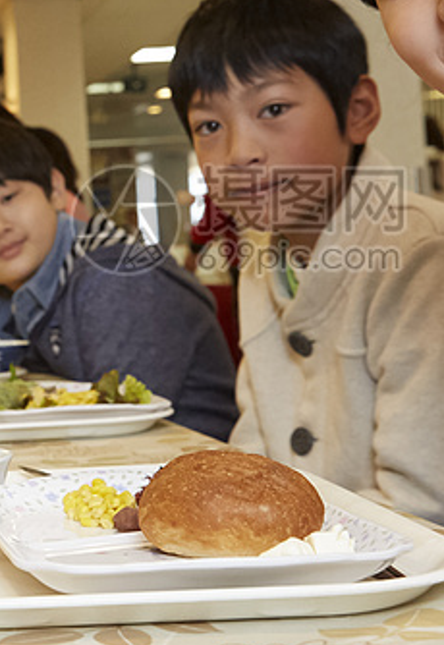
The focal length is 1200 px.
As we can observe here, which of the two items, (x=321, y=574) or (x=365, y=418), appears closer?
(x=321, y=574)

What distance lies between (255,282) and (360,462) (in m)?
0.43

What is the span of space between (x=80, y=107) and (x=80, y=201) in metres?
5.76

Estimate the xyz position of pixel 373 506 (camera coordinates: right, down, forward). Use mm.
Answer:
(105, 127, 844)

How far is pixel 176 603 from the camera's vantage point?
1.98 feet

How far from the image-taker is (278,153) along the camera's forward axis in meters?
1.74

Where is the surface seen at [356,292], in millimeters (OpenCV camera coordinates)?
(177, -40, 1577)

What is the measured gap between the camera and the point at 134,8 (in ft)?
29.6

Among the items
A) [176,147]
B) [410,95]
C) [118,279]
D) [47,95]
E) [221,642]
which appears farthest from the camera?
[176,147]

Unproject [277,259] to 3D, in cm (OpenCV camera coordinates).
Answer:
(9, -10, 187)

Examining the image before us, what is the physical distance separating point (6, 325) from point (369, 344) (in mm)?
1416

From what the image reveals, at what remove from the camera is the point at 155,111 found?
10.0 m

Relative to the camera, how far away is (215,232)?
7.91ft

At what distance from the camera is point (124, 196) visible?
5905 mm

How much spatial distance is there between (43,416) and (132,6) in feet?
25.9

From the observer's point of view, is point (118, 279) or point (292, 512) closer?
point (292, 512)

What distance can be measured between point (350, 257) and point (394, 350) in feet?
0.70

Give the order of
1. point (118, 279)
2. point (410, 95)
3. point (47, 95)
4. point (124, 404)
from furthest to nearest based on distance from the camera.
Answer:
1. point (47, 95)
2. point (410, 95)
3. point (118, 279)
4. point (124, 404)

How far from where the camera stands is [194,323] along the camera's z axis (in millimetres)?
2224

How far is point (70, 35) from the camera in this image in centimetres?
893

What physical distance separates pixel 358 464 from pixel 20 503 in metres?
0.80

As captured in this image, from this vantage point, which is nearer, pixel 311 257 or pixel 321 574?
pixel 321 574

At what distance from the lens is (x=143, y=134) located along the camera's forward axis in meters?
10.3
